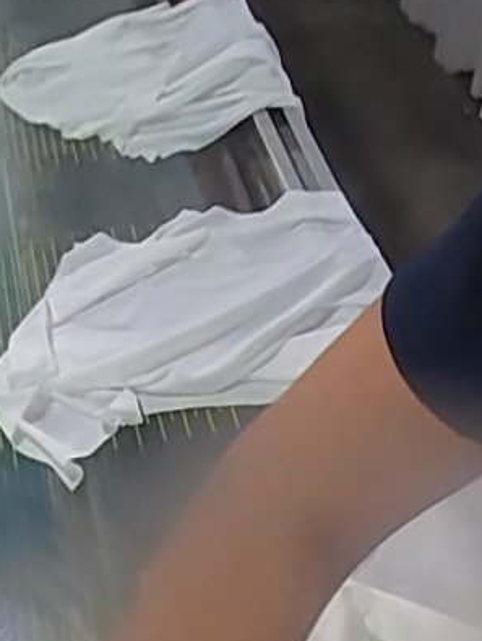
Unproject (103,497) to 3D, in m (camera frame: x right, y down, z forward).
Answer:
(-0.105, 0.135, 0.717)

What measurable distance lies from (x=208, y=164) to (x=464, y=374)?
2.460 feet

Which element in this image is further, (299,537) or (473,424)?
(299,537)

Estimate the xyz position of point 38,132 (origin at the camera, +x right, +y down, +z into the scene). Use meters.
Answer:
(-0.220, -0.201, 1.060)

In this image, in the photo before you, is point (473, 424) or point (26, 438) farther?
point (26, 438)

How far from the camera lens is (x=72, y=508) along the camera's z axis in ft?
2.330

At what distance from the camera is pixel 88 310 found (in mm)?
856

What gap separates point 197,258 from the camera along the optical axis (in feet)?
3.001

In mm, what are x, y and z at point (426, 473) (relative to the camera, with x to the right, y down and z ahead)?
(72, 60, 375)

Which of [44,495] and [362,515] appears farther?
[44,495]

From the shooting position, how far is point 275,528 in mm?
380

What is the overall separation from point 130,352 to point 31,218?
23.4 centimetres

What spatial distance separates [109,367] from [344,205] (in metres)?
0.290

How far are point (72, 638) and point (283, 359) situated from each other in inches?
11.57

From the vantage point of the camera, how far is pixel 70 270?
0.890 meters

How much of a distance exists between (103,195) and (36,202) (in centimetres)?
6.8

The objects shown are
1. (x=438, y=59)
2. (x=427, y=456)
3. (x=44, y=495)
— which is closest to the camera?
(x=427, y=456)

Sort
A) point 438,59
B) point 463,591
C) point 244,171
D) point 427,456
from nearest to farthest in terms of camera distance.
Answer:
point 427,456 → point 463,591 → point 244,171 → point 438,59

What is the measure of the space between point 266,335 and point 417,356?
1.603 feet

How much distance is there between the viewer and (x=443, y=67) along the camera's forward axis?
2.483 m

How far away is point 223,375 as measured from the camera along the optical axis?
0.798m

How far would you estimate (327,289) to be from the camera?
0.831 m

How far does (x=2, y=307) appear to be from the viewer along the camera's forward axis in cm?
86.7
